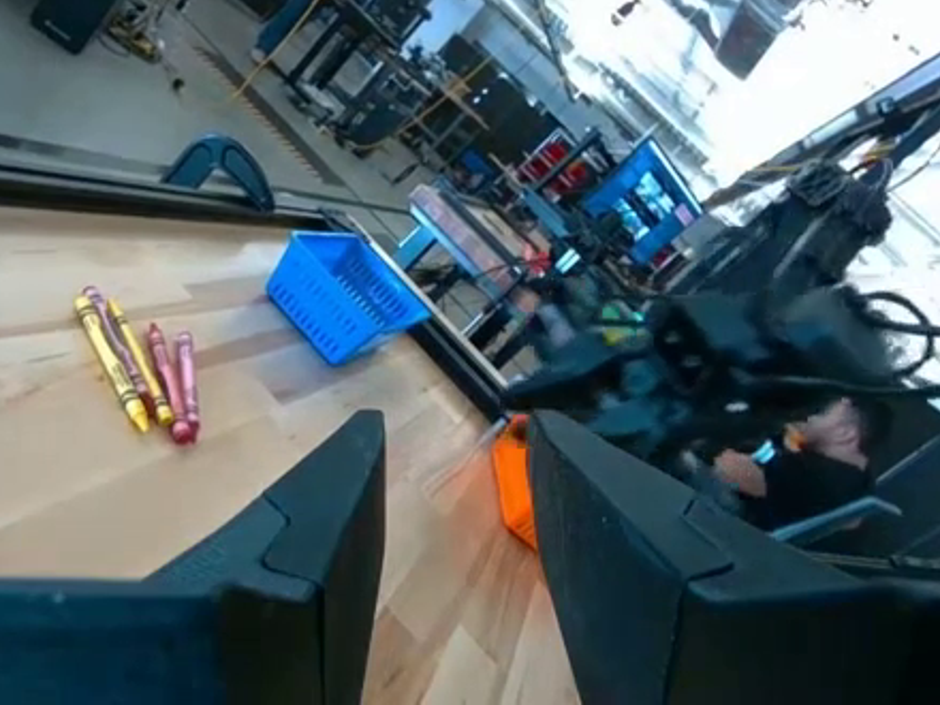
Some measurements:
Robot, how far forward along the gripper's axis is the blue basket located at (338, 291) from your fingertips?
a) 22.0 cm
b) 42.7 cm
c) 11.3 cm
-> b
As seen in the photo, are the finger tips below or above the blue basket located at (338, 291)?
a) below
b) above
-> a
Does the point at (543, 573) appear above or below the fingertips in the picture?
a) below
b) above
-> a
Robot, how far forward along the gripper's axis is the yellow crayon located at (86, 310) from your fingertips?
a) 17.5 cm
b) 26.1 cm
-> b
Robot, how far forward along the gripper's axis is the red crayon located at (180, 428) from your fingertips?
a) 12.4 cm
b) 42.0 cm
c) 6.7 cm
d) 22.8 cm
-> d
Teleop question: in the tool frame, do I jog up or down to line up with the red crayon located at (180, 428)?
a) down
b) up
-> a
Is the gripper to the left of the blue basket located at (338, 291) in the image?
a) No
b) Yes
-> a
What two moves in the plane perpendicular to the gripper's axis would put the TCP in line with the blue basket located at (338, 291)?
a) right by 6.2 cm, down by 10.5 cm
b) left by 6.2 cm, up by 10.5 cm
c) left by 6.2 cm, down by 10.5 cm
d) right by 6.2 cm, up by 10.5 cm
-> c
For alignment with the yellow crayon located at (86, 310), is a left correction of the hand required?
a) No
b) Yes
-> b
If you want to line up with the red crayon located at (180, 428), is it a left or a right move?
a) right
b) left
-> b
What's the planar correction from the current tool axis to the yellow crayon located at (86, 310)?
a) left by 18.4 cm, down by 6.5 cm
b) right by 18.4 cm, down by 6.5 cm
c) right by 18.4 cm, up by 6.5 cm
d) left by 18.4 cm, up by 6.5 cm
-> a
